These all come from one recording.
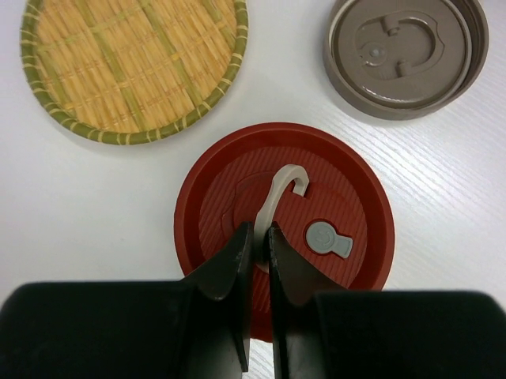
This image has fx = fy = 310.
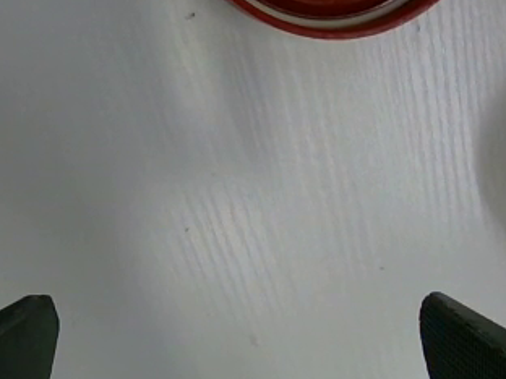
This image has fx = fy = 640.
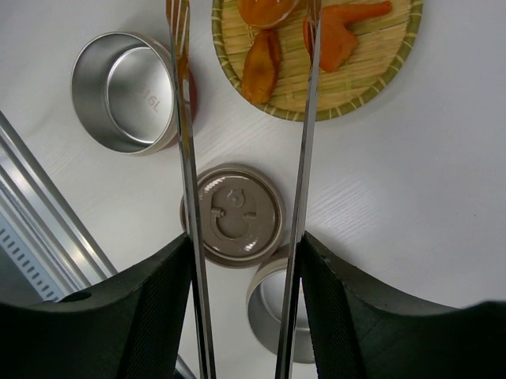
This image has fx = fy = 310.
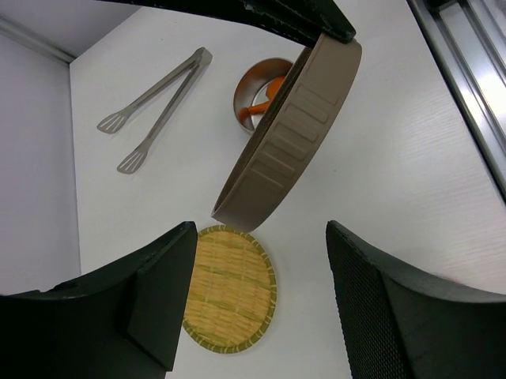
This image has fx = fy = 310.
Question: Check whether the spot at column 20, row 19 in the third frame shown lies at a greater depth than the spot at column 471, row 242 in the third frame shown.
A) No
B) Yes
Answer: B

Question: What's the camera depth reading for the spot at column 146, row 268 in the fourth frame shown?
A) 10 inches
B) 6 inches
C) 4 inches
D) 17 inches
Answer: C

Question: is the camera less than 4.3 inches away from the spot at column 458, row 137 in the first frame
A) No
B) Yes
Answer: A

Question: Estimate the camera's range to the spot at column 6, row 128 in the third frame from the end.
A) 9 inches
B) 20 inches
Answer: A

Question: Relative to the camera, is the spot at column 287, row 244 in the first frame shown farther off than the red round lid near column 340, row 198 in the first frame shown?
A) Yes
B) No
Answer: B

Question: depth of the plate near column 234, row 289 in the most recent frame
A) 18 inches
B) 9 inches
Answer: A

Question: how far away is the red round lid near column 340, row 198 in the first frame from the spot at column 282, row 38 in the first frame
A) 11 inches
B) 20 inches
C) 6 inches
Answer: C

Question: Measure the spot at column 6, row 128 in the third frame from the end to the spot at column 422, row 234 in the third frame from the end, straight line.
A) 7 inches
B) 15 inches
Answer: A

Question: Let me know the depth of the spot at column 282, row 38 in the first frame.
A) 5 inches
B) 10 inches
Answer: B

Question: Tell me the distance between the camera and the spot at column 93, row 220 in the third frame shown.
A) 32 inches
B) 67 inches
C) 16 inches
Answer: C

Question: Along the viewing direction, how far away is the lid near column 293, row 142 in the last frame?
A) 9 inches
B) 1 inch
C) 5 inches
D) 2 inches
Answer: C

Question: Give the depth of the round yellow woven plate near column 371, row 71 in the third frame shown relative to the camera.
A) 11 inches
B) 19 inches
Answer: A

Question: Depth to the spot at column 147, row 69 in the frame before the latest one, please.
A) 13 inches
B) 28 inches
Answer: A

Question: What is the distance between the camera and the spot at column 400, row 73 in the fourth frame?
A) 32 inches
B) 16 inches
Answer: B

